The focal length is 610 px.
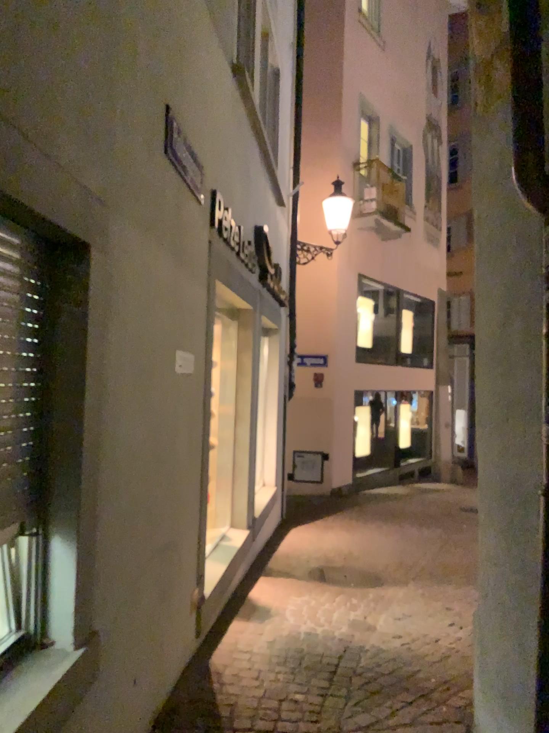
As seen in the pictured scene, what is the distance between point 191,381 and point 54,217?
1.71m

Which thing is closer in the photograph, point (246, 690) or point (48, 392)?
point (48, 392)

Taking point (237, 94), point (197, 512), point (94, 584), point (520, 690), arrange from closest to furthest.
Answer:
point (94, 584)
point (520, 690)
point (197, 512)
point (237, 94)

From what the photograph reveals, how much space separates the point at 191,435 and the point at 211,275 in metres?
1.09

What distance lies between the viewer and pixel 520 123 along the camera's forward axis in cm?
194

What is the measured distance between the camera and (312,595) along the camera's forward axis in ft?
14.8

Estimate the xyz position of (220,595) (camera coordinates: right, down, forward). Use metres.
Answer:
(-0.35, 1.58, 4.09)

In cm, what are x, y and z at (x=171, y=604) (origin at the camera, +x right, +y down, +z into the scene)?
(-47, 114, 284)

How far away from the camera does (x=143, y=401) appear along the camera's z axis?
2404 millimetres

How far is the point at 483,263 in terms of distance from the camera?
7.97 ft

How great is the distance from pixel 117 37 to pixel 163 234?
811 mm

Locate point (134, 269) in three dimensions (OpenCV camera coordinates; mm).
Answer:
(-510, -327, 2246)

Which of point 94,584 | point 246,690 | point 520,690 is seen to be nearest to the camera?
point 94,584

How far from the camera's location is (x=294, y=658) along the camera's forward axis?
134 inches

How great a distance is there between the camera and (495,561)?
2262 millimetres

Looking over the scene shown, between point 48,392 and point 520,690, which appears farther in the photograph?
point 520,690

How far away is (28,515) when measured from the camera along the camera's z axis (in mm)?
1616

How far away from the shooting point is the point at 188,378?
312cm

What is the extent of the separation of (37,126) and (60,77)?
0.20 m

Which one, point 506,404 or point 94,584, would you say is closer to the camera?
point 94,584

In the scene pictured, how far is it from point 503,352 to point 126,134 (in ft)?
5.16

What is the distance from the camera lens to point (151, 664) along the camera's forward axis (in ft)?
8.30

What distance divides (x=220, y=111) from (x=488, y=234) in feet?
6.95
